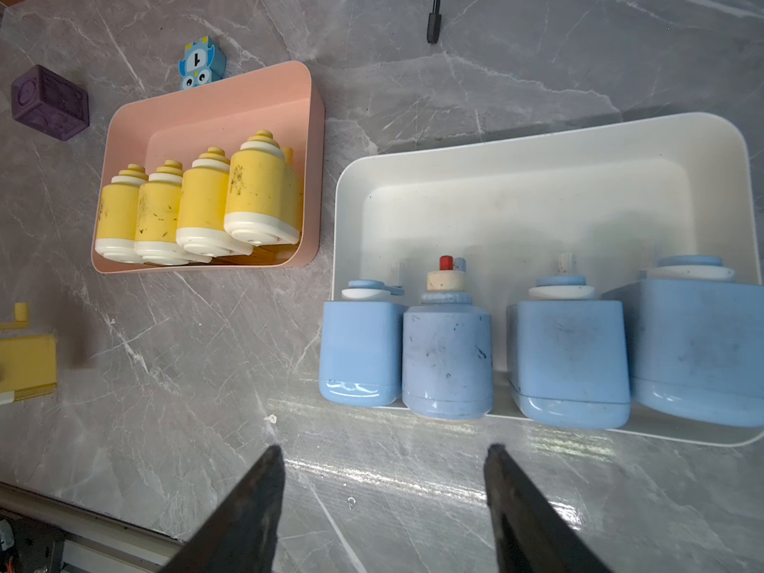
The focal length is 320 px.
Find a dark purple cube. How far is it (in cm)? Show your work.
Position in the image: (49, 104)
Edge pixels: (37, 130), (63, 78)
Span in pixels = sqrt((63 - 37)^2 + (130 - 78)^2) = 58 px
Actual span ≈ 7.5 cm
Distance = focal length * actual span / span in pixels = 320 * 7.5 / 58 = 41.4 cm
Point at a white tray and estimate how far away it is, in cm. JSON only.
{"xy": [619, 192], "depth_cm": 24.4}
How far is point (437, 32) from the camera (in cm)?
30.2
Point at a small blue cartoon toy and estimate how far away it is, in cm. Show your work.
Position in the image: (202, 68)
Edge pixels: (179, 67), (224, 54)
Span in pixels = sqrt((224 - 179)^2 + (67 - 54)^2) = 47 px
Actual span ≈ 5.8 cm
Distance = focal length * actual span / span in pixels = 320 * 5.8 / 47 = 39.5 cm
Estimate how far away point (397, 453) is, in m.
0.271
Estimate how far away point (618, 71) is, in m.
0.257
